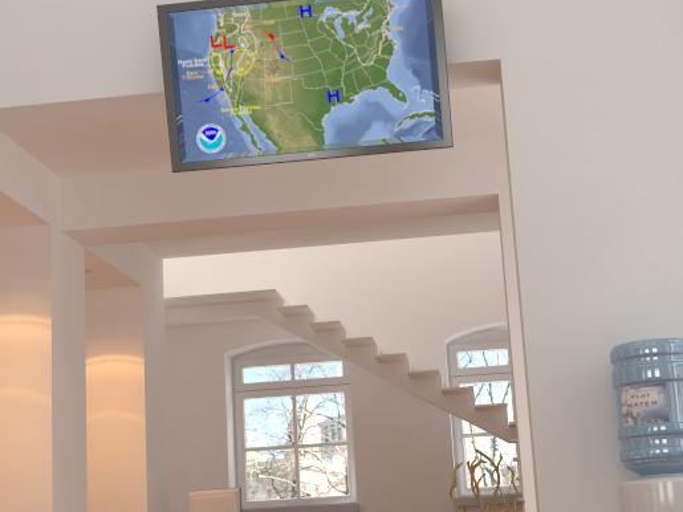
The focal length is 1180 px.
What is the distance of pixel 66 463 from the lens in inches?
324

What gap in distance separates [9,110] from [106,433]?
471 centimetres

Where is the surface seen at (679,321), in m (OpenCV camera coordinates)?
(1.56, 0.30, 5.42)

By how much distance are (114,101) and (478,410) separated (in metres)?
5.95

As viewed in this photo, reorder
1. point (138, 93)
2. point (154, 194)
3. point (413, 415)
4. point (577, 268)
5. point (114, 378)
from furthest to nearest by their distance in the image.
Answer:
point (413, 415)
point (114, 378)
point (154, 194)
point (138, 93)
point (577, 268)

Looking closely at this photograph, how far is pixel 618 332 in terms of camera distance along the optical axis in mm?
5448

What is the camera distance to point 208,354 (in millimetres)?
12254

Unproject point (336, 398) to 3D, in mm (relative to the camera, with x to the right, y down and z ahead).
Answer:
(-63, 1716, 14099)

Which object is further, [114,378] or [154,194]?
[114,378]

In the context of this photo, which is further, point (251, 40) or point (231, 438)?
point (231, 438)

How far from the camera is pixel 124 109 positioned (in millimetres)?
6212

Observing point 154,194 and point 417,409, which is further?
point 417,409

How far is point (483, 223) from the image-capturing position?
1061 centimetres

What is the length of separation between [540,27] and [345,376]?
7021 millimetres

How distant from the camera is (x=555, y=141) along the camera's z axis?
5.69 m

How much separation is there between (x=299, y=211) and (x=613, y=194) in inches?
126

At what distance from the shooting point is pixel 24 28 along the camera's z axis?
6179mm

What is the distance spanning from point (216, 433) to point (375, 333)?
193 centimetres

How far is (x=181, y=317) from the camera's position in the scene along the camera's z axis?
38.3ft

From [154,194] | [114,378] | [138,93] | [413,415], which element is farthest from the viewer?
[413,415]

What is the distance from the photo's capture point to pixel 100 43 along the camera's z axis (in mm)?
6103

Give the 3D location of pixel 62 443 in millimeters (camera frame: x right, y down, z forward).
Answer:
(-1945, 1312, 8194)

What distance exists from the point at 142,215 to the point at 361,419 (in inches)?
168
